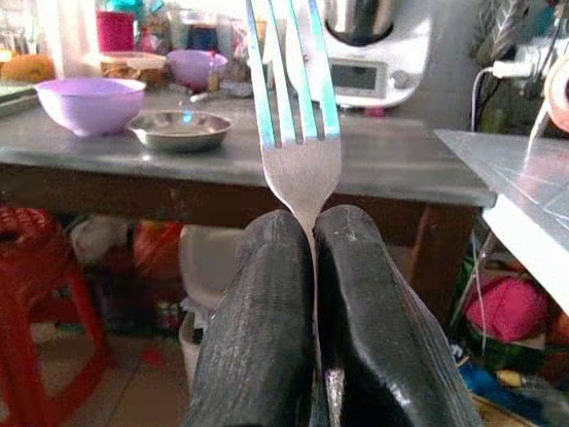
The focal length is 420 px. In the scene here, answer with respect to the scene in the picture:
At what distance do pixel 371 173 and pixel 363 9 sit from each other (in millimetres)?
465

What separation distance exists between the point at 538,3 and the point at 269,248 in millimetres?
1088

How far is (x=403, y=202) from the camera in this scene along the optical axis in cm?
49.7

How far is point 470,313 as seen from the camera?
3.146 ft

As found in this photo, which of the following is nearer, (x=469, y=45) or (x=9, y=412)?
(x=9, y=412)

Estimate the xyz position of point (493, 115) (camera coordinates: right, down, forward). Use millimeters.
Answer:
(490, -230, 984)

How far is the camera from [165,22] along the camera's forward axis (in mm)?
1037

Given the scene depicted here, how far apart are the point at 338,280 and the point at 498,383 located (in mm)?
898

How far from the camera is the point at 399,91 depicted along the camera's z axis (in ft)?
2.69

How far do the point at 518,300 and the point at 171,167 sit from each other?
0.82m

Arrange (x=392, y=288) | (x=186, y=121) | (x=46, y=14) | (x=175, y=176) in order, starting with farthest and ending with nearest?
(x=46, y=14)
(x=186, y=121)
(x=175, y=176)
(x=392, y=288)

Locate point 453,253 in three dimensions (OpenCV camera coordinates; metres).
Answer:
(0.213, 0.050, 0.536)

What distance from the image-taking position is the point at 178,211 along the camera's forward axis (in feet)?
1.78

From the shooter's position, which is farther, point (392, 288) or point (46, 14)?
point (46, 14)

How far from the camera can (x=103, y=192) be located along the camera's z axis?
0.53m

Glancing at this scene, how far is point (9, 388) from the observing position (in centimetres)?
79.5

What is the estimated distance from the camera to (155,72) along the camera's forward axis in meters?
0.89

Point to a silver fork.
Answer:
(301,171)
